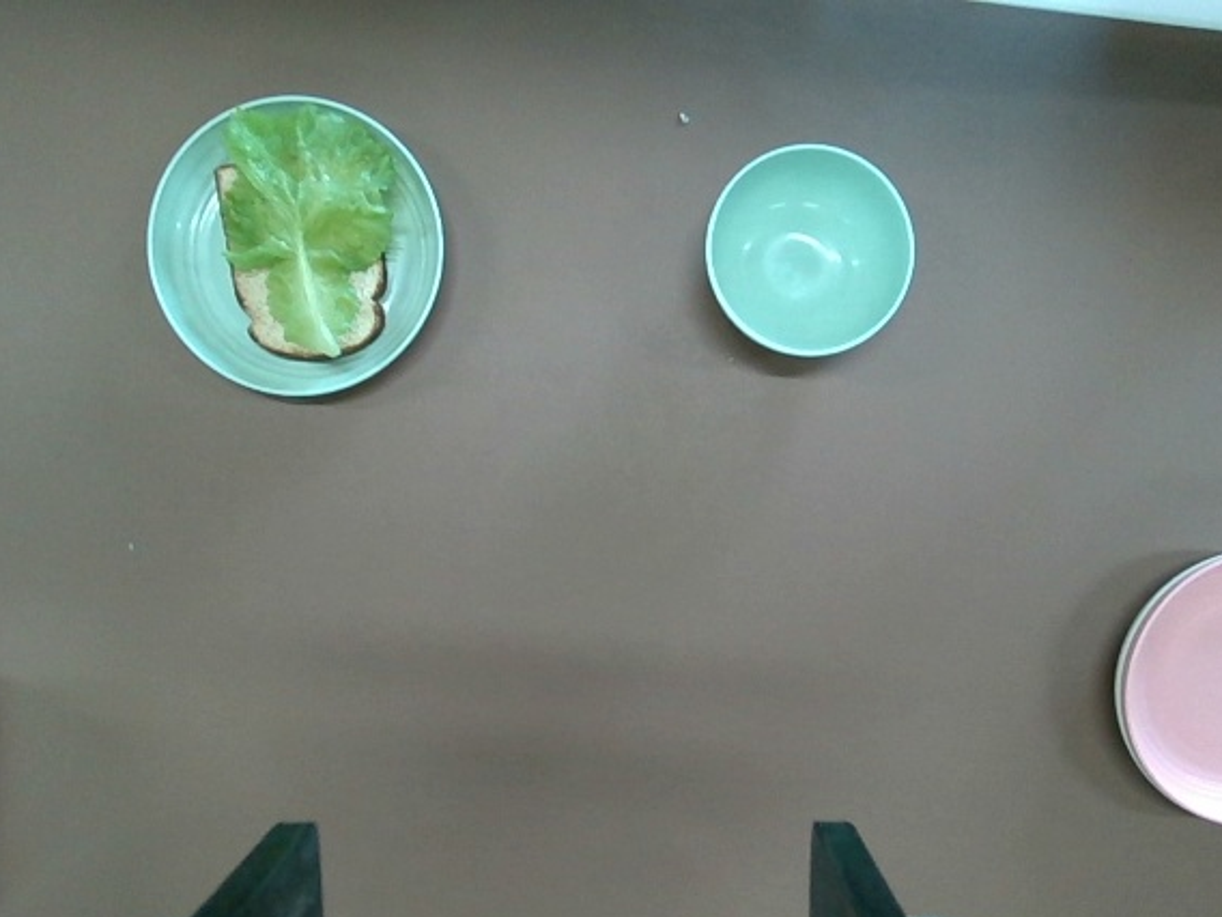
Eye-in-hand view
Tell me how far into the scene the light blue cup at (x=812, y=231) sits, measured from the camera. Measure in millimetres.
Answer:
about 565 millimetres
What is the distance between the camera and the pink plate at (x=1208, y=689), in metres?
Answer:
about 0.589 metres
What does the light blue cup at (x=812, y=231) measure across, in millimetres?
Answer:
about 134 millimetres
